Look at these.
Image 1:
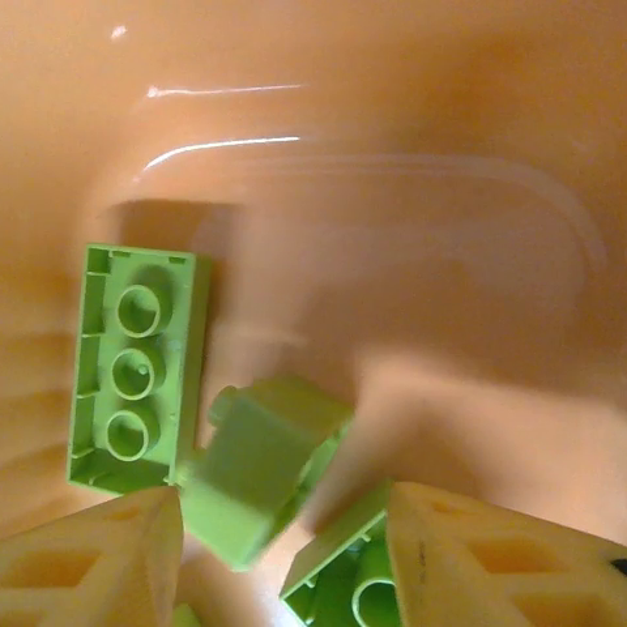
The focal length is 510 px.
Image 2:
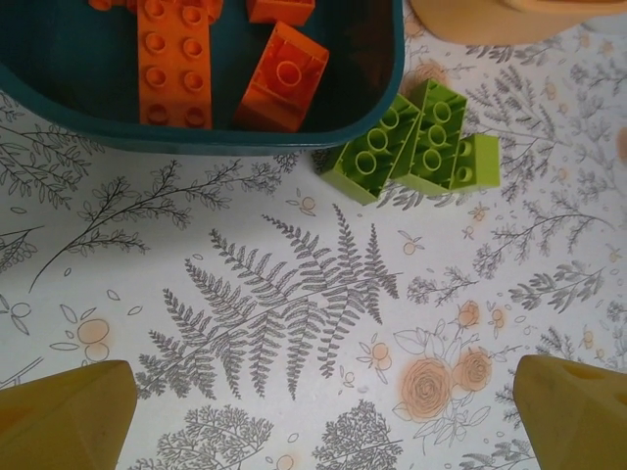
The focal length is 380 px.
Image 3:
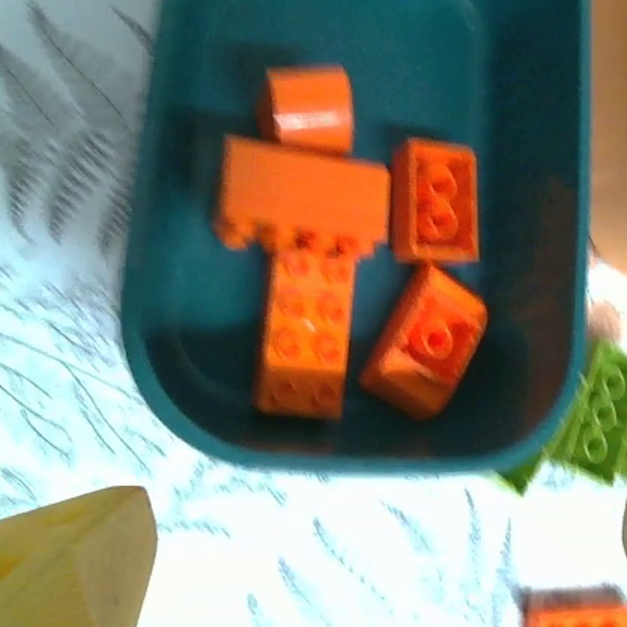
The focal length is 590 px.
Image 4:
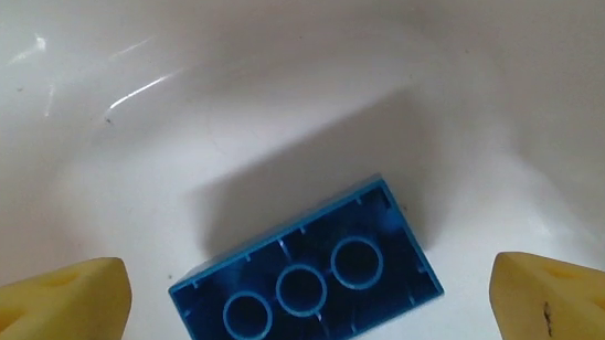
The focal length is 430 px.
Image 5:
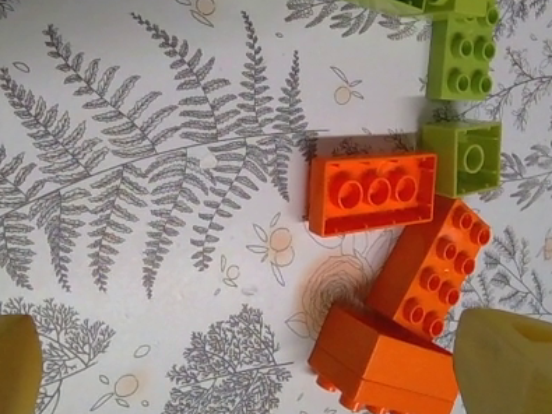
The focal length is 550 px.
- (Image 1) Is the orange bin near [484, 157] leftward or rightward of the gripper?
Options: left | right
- right
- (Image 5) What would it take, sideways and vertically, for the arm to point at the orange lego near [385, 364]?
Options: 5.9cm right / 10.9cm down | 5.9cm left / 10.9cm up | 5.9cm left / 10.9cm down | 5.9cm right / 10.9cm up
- 5.9cm right / 10.9cm down
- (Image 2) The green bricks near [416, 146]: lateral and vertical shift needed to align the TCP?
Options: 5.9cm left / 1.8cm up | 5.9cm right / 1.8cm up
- 5.9cm right / 1.8cm up
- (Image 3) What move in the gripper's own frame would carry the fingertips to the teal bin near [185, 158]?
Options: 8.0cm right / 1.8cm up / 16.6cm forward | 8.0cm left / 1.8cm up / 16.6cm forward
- 8.0cm left / 1.8cm up / 16.6cm forward
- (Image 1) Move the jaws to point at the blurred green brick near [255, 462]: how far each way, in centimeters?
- 0.6cm left / 0.4cm up
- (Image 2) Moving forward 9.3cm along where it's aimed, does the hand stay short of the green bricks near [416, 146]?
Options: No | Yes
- Yes
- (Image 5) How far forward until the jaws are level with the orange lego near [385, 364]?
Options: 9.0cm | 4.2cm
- 9.0cm
